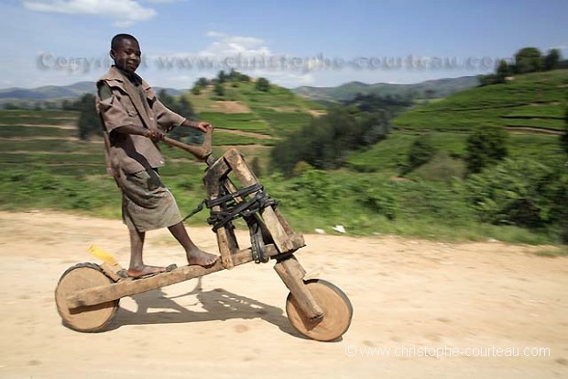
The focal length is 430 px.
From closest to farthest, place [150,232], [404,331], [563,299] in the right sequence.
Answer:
[404,331], [563,299], [150,232]

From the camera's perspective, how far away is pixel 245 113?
5356cm

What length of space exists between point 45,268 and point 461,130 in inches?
1822

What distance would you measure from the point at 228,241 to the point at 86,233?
3.59 metres

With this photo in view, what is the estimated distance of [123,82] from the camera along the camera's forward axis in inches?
111

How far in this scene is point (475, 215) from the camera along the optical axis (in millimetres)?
7293

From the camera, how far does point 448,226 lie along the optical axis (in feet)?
22.2

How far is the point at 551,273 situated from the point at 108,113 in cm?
463

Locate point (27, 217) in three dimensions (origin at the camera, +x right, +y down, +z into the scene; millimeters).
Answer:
(-3805, 422, 6445)

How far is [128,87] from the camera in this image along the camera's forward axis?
2.84 m

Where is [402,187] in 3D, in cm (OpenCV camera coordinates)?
(230, -4, 839)

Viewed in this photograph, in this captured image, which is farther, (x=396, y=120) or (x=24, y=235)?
(x=396, y=120)

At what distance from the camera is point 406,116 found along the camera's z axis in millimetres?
54688

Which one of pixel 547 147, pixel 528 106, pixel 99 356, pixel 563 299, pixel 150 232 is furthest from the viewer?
pixel 528 106

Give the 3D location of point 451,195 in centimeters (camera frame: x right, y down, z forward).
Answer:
(304, 10, 788)

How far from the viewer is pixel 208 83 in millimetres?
59469

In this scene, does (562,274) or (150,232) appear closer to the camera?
(562,274)

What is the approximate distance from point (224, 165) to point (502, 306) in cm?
262

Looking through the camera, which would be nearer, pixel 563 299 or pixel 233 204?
pixel 233 204

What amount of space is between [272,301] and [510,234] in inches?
161

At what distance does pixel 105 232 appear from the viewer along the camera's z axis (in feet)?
19.2

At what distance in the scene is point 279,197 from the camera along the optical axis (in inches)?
311

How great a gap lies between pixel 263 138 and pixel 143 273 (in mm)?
42954
